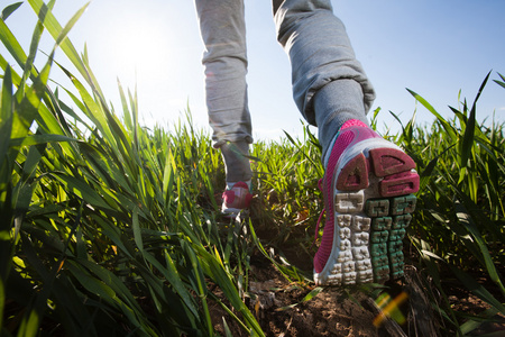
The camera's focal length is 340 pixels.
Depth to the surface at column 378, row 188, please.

388 millimeters

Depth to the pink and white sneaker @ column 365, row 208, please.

393 millimeters

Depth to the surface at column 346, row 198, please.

388 millimeters

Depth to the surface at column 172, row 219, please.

366 millimeters

